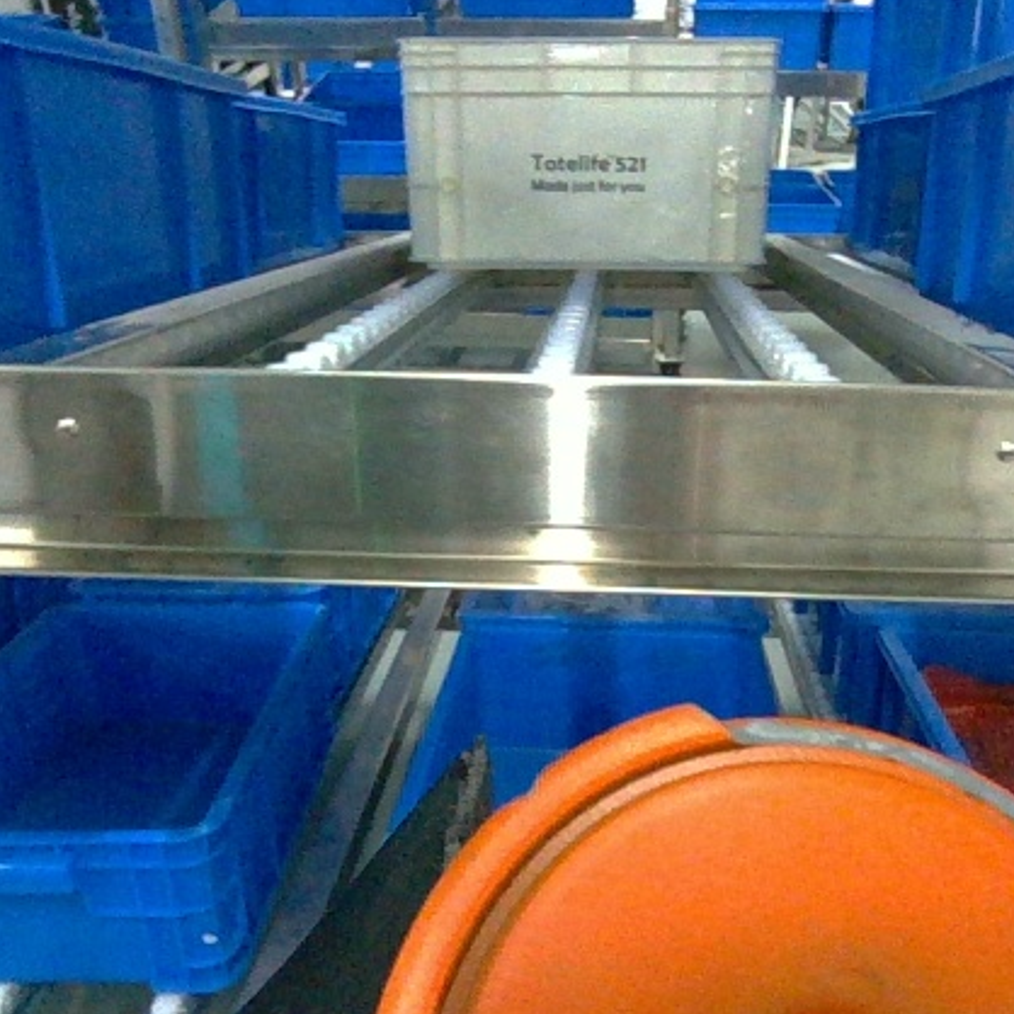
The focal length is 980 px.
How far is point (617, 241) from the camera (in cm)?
103.4
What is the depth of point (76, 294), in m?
0.570
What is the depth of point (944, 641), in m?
1.095
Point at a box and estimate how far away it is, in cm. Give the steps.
Location: (554, 151)
Edges: (409, 152), (771, 156)
Size in pixels = √((771 − 409)² + (156 − 152)²) = 362 px
Real size ≈ 36.9 cm
Distance from the camera = focal length × real size / size in pixels = 980 × 36.9 / 362 = 99.9 cm
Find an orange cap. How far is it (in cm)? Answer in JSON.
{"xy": [711, 927], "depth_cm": 7.2}
